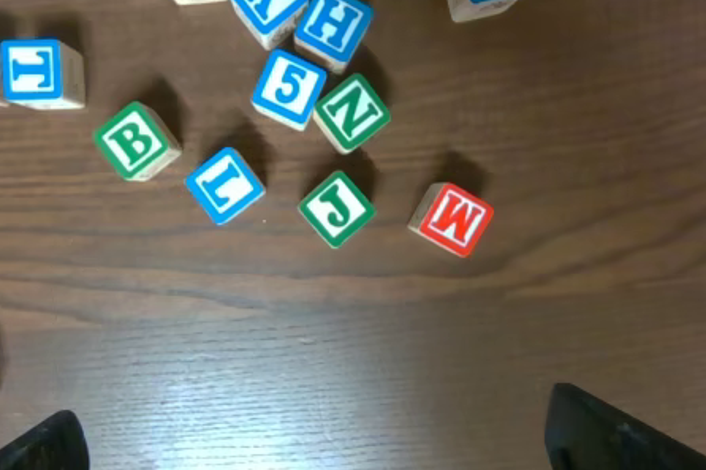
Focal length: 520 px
- To push the blue block at <225, 184> aside, should the gripper travel along the right or left part of the frame?
= left
- Which side, left or right, should the arm veer to avoid clipping the blue block at <225, 184>?
= right
